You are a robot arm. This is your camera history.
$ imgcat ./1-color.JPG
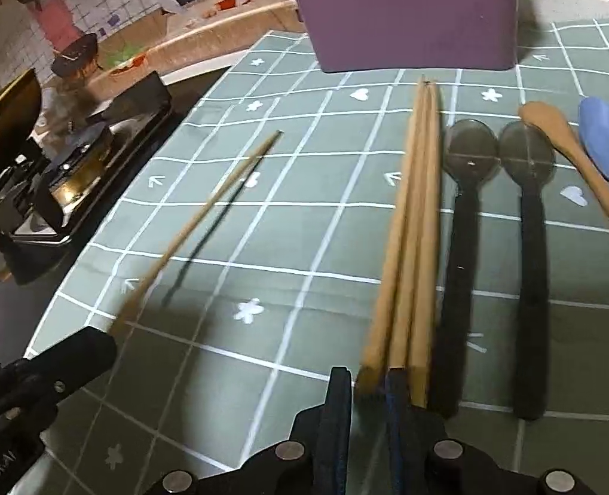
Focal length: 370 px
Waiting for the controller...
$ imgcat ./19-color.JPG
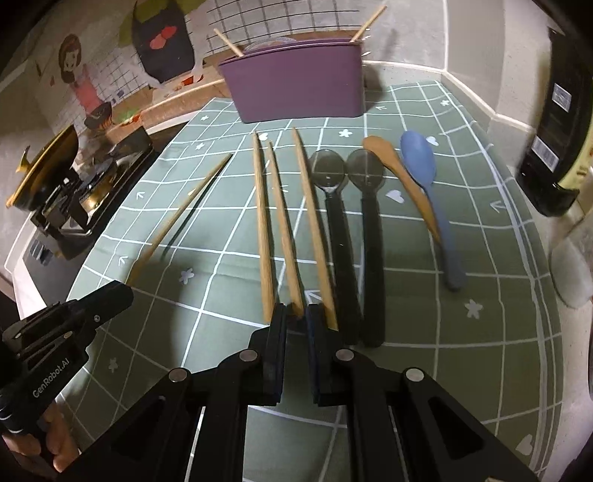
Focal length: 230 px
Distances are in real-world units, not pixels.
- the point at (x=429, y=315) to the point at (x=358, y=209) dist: 9cm
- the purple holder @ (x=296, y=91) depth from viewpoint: 25cm
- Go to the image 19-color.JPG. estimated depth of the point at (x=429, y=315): 11cm
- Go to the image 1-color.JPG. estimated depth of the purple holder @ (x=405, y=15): 25cm
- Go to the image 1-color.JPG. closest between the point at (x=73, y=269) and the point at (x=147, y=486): The point at (x=147, y=486)
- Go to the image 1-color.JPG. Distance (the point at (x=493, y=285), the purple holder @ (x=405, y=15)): 23cm
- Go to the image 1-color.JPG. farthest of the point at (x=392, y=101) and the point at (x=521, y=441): The point at (x=392, y=101)
